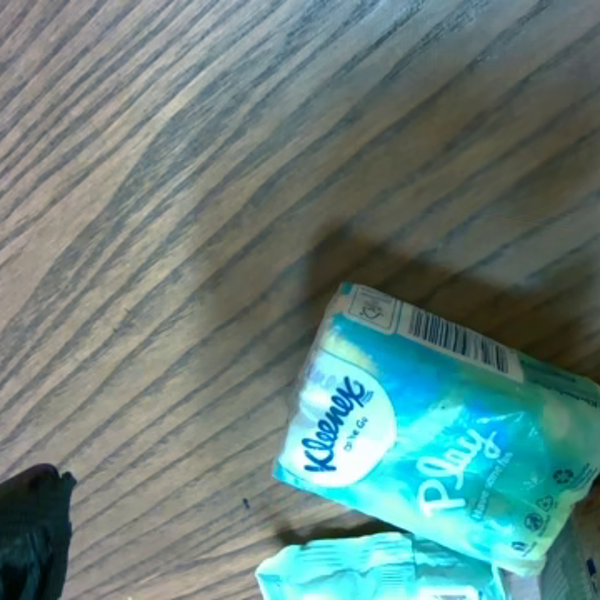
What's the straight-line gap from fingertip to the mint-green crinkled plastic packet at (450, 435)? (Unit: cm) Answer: 4.0
